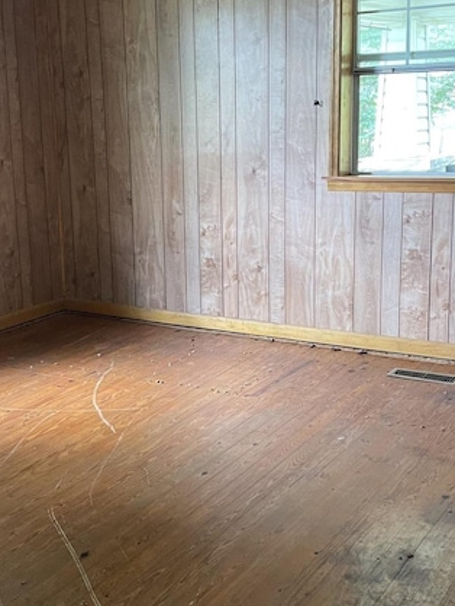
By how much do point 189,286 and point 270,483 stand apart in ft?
8.05

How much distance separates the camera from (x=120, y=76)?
18.5 feet

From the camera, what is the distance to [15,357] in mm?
5164

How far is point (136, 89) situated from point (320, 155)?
4.26ft

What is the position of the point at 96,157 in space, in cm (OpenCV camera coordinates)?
(-85, -95, 586)

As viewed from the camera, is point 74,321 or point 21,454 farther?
point 74,321

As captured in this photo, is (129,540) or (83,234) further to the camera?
(83,234)

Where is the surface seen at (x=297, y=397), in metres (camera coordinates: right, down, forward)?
(0.33, 0.45, 4.39)

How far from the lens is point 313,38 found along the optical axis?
499 centimetres

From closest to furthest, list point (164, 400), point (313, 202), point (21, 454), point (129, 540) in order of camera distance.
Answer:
point (129, 540)
point (21, 454)
point (164, 400)
point (313, 202)

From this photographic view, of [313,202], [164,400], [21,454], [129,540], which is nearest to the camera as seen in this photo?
[129,540]

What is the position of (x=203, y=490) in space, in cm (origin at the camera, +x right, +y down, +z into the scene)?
(-9, 69, 338)

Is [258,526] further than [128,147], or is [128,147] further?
[128,147]

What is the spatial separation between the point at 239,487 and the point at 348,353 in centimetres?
193

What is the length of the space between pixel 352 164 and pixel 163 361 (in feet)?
5.00

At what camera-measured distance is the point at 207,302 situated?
5677 mm

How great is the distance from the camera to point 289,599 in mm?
2644

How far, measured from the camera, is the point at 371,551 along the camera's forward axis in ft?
9.56

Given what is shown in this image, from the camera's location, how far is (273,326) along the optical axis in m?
5.48

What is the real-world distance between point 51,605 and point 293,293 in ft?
10.0

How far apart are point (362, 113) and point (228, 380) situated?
5.41ft

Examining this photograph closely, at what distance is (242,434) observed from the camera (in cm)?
394

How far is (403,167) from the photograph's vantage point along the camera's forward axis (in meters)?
5.01
